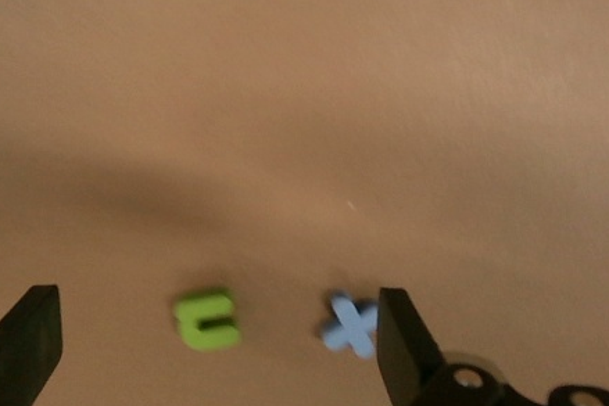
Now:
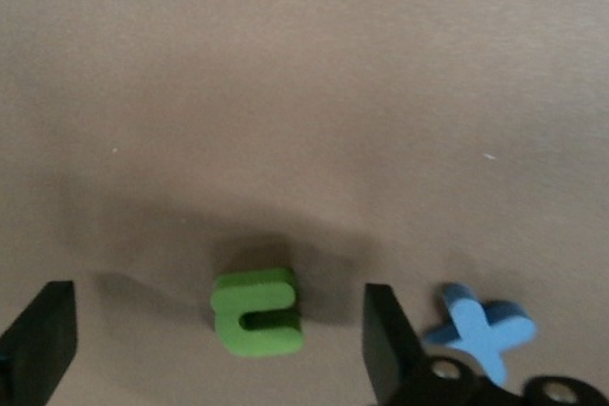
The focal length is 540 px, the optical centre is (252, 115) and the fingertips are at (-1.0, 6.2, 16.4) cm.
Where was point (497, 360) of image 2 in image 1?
[367, 339]
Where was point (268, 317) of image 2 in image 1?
[216, 321]
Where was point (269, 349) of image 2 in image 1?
[217, 344]
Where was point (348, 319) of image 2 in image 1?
[270, 319]
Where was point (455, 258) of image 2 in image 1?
[336, 272]
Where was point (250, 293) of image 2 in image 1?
[202, 305]
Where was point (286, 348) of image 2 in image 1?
[229, 343]
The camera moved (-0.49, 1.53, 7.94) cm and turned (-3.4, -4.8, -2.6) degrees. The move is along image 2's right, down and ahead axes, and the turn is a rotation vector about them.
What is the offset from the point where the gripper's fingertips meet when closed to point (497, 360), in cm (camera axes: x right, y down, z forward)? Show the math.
Match in image 1: (367, 339)
Lens distortion: small
With the camera's turn undone = (367, 339) rotated by (3.4, 4.8, 2.6) degrees = (402, 312)
Disparity in x = 402 - 497 = -95 px
Pixels from centre = 402 - 252 = 150 px
Depth = (focal length * move right - pixels from centre * move ahead) / disparity = (540 * (-0.49) - 150 * 7.94) / (-95) = (-264.6 - 1191) / (-95) = -1455.6 / (-95) = 15.3 cm
Right of the camera ~ 7.1 cm
Down from the camera ~ 7.1 cm
From the fingertips = (right, down, depth) - fingertips = (7.1, 7.1, 15.3) - (-1.0, 6.2, 16.4) = (8.1, 0.9, -1.1) cm
Between the fingers? no
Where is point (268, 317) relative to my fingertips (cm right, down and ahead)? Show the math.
Match in image 1: (216, 321)
Lens distortion: small
With the camera's turn undone = (216, 321) rotated by (3.4, 4.8, 2.6) degrees = (253, 284)
Disparity in y = 284 - 317 = -33 px
Pixels from centre = 284 - 115 = 169 px
Depth = (focal length * move down - pixels from centre * move ahead) / disparity = (540 * 1.53 - 169 * 7.94) / (-33) = (826.2 - 1341.86) / (-33) = -515.66 / (-33) = 15.6 cm
Right of the camera = (x - centre x) * depth / focal length = (268 - 252) * 15.6 / 540 = 0.5 cm
Down from the camera = (y - centre y) * depth / focal length = (317 - 115) * 15.6 / 540 = 5.8 cm
From the fingertips = (right, down, depth) - fingertips = (0.5, 5.8, 15.6) - (-1.0, 6.2, 16.4) = (1.5, -0.4, -0.8) cm
Between the fingers? yes
